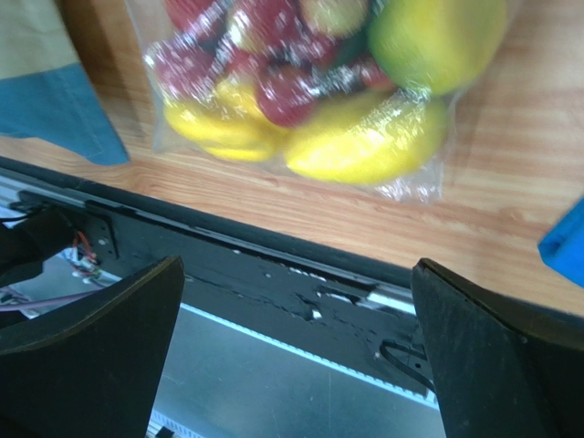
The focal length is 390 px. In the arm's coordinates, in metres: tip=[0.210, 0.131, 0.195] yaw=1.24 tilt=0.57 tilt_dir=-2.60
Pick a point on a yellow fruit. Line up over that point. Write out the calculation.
Yellow fruit: at (372, 136)
Spot straight below the gripper: (385, 152)
Error right in the image ≈ -0.009 m
Error up in the image ≈ 0.011 m
Image right, in the arm's axes = (cos(yaw), sin(yaw)) = (cos(1.24), sin(1.24)) = (0.325, 0.946)
Image up, in the arm's axes = (-sin(yaw), cos(yaw)) = (-0.946, 0.325)
Move = error right × image right + error up × image up = -0.009 × (0.325, 0.946) + 0.011 × (-0.946, 0.325) = (-0.013, -0.005) m
New position = tip + move = (0.210, 0.131) + (-0.013, -0.005) = (0.197, 0.126) m
Length of the move = √((-0.013)² + (-0.005)²) = 0.014 m
Already lined up (within 0.02 m)? 0.014 < 0.02, so yes
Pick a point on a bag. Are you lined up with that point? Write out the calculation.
Bag: at (310, 87)
Spot straight below the gripper: (385, 152)
Error right in the image ≈ -0.046 m
Error up in the image ≈ 0.039 m
Image right, in the arm's axes = (cos(yaw), sin(yaw)) = (cos(1.24), sin(1.24)) = (0.325, 0.946)
Image up, in the arm's axes = (-sin(yaw), cos(yaw)) = (-0.946, 0.325)
Move = error right × image right + error up × image up = -0.046 × (0.325, 0.946) + 0.039 × (-0.946, 0.325) = (-0.052, -0.031) m
New position = tip + move = (0.210, 0.131) + (-0.052, -0.031) = (0.158, 0.100) m
Length of the move = √((-0.052)² + (-0.031)²) = 0.061 m
Lined up (within 0.02 m)? 0.061 ≥ 0.02, so no
